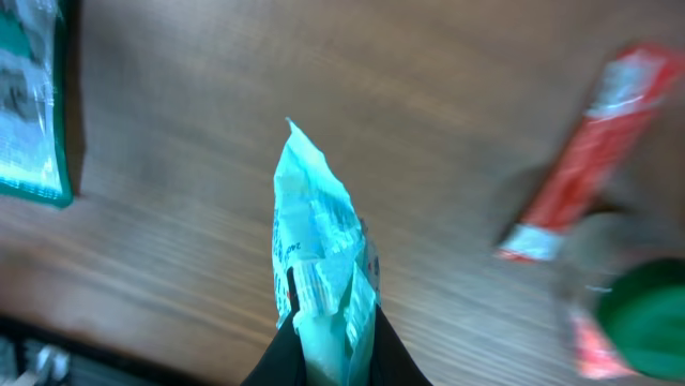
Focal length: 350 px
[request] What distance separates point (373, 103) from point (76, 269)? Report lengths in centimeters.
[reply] 32.6 centimeters
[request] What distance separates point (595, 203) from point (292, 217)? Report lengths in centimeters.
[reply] 25.6 centimeters
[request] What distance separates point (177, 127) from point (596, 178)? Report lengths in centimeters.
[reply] 30.6 centimeters
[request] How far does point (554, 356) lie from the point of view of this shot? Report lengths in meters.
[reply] 0.308 meters
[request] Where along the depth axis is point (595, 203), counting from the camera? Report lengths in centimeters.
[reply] 24.8 centimeters
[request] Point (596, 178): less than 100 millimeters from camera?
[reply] No
